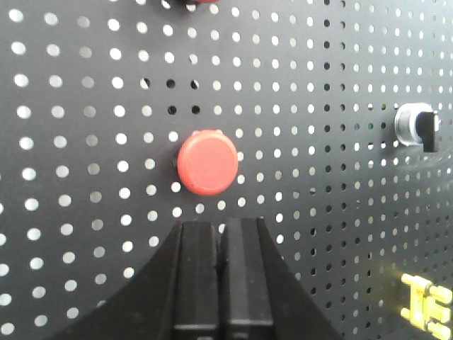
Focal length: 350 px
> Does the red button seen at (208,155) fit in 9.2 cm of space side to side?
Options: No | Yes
Yes
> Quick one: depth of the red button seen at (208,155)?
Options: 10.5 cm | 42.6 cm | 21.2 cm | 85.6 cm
21.2 cm
